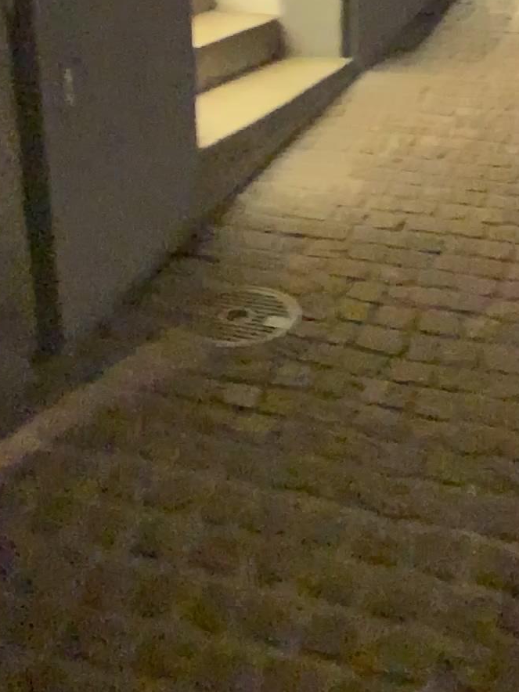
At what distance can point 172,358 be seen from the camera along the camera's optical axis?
9.04ft

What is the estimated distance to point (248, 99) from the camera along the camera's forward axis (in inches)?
155

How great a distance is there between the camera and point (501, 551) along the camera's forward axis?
215 centimetres

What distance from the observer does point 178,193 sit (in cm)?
315

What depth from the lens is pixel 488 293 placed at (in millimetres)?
2964

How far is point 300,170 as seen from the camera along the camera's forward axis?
12.0ft

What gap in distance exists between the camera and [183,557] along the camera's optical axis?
85.3 inches

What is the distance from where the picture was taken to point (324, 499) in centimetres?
230

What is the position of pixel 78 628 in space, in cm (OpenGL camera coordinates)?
(-28, -43, -203)

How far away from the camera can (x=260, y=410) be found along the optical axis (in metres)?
2.56
